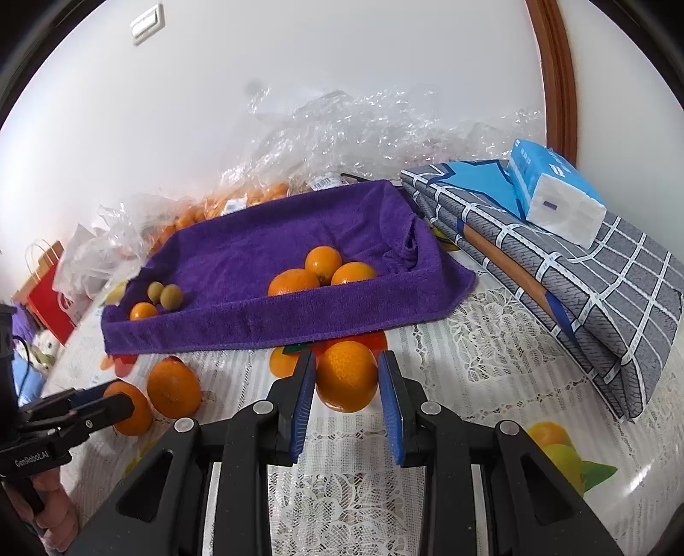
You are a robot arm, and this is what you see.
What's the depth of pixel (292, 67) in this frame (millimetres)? ~330 mm
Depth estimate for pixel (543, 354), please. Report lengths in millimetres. ~135 mm
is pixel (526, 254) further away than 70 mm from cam yes
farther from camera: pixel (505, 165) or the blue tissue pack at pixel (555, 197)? pixel (505, 165)
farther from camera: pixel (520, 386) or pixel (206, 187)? pixel (206, 187)
